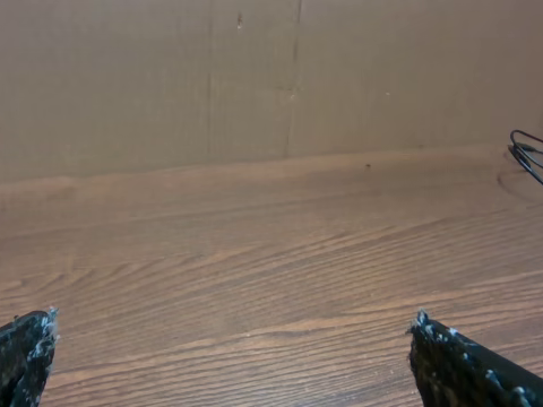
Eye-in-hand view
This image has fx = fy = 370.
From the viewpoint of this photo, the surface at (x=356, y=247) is 44.8 centimeters away.
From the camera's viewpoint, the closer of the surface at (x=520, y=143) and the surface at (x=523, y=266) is the surface at (x=523, y=266).
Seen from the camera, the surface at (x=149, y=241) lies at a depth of 42.2 centimeters.
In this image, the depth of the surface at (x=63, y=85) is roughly 50.4 centimeters.
